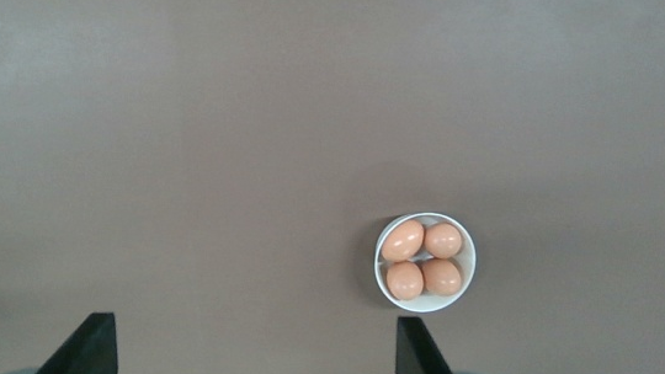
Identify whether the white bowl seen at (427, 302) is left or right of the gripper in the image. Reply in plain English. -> In the photo, the white bowl seen at (427, 302) is found to the right of the gripper.
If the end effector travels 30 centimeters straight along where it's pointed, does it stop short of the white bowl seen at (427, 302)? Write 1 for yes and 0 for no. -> 1
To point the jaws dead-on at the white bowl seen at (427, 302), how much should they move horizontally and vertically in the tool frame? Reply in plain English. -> The sideways and vertical offset from the gripper's axis to the white bowl seen at (427, 302) is 17.3 centimeters to the right and 15.9 centimeters down.
